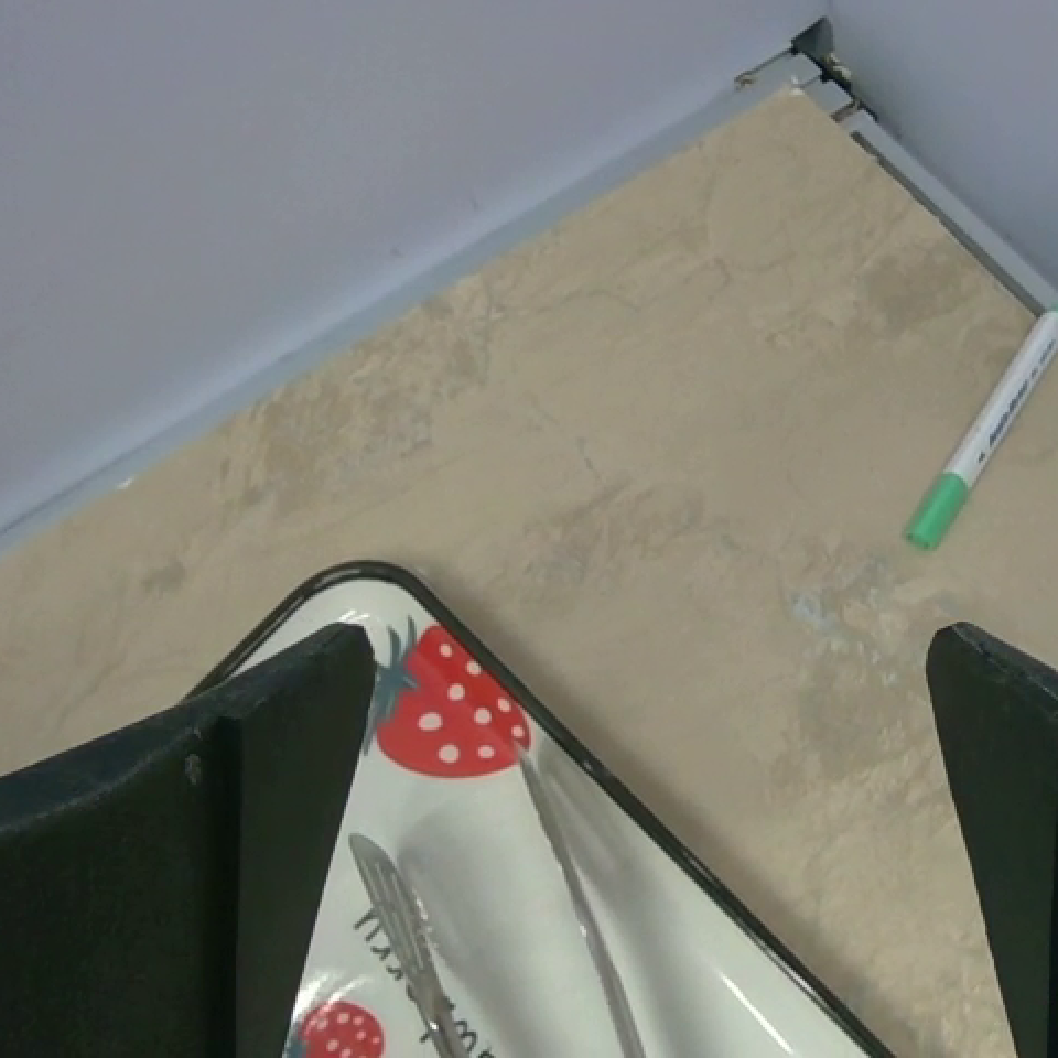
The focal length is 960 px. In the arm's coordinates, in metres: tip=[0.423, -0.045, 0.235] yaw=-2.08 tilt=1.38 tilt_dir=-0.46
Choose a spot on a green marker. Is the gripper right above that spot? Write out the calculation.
Green marker: at (942, 501)
Spot straight below the gripper: (814, 863)
Offset right in the picture ≈ 0.062 m
Offset up in the picture ≈ 0.132 m
Picture right, in the arm's axes = (cos(yaw), sin(yaw)) = (cos(-2.08), sin(-2.08)) = (-0.487, -0.873)
Picture up, in the arm's axes = (-sin(yaw), cos(yaw)) = (0.873, -0.487)
Move = offset right × picture right + offset up × picture up = 0.062 × (-0.487, -0.873) + 0.132 × (0.873, -0.487) = (0.085, -0.118) m
Goal = tip + move = (0.423, -0.045) + (0.085, -0.118) = (0.508, -0.163) m
Distance to move = √(0.085² + (-0.118)²) = 0.145 m
Lined up (within 0.02 m)? 0.145 ≥ 0.02, so no
